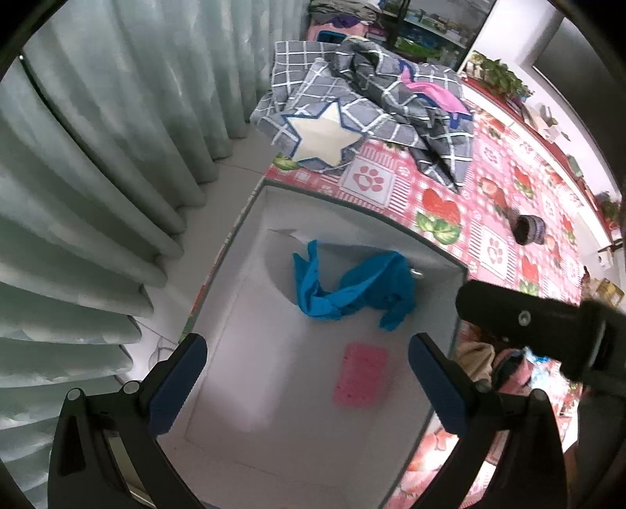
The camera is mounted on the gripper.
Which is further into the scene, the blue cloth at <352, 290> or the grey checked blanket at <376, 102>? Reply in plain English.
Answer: The grey checked blanket is further away.
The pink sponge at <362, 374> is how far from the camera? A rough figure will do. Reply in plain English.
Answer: Close to 227 mm.
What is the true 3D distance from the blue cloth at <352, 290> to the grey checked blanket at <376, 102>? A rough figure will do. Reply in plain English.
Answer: It comes to 291 mm.
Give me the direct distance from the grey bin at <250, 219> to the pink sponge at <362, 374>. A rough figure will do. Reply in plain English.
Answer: 186 mm or so.
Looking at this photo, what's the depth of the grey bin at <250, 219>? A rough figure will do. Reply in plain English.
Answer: That's 196 mm.
